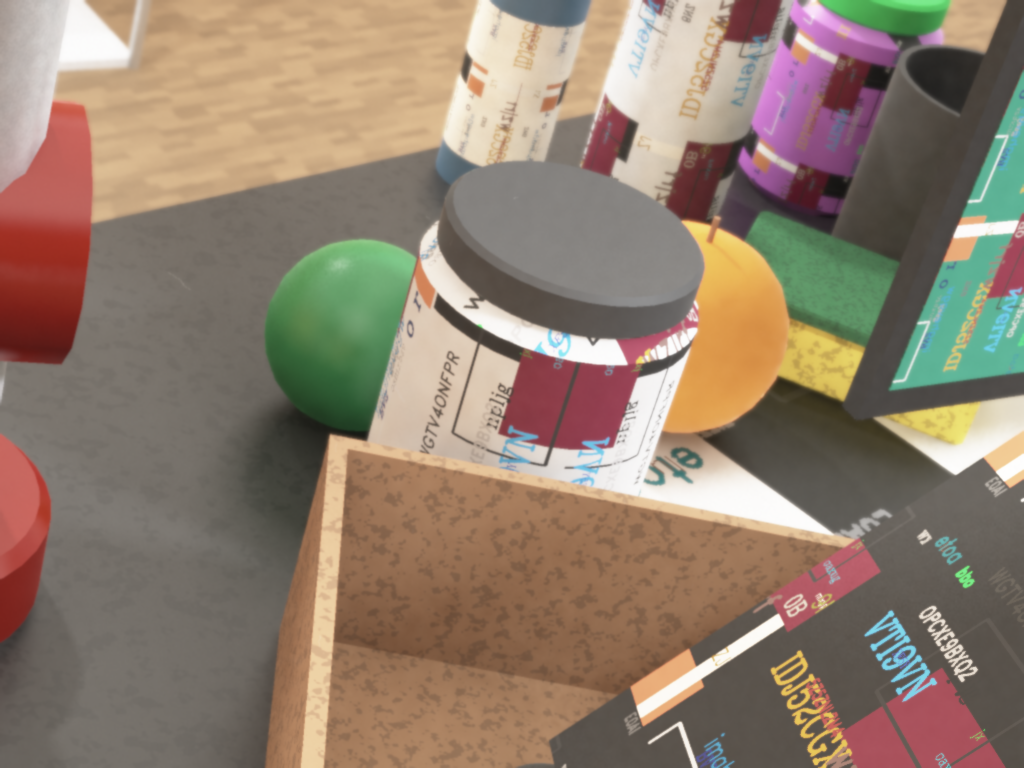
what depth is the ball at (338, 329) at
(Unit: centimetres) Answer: around 75 cm
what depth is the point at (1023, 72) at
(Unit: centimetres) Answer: around 66 cm
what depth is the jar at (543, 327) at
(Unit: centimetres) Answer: around 65 cm
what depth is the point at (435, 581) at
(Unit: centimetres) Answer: around 68 cm
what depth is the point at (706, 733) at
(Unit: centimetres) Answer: around 55 cm
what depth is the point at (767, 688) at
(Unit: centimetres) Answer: around 55 cm
